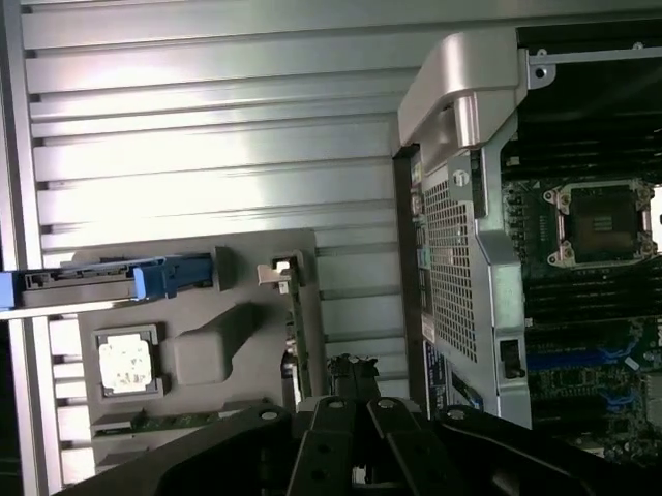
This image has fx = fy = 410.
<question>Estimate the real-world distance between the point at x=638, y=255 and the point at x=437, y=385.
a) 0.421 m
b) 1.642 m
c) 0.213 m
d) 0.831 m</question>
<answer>c)</answer>
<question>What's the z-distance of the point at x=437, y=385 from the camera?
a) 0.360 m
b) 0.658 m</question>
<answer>a)</answer>
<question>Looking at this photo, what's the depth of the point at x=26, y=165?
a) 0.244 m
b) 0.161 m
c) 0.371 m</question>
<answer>c)</answer>
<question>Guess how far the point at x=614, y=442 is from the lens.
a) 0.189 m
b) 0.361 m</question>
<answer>b)</answer>
